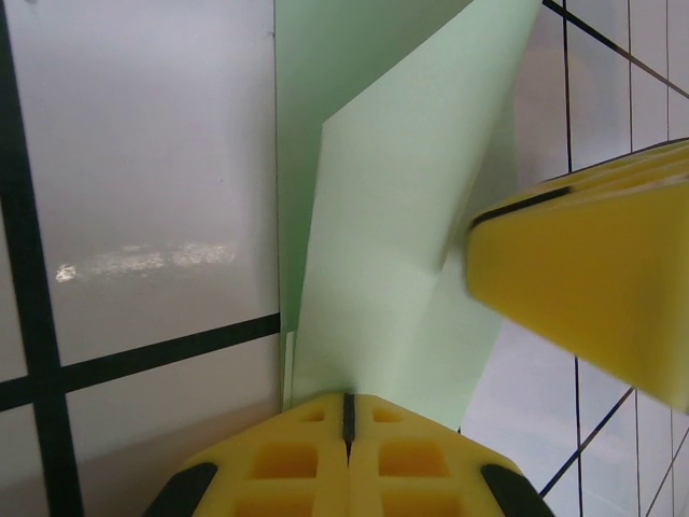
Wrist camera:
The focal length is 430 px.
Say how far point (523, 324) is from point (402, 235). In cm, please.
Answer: 3.2
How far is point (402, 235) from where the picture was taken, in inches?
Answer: 3.8
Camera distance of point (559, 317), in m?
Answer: 0.072
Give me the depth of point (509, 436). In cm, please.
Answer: 15.5
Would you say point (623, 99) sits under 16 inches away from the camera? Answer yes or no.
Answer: Yes.
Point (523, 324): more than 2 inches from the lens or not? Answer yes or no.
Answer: Yes.
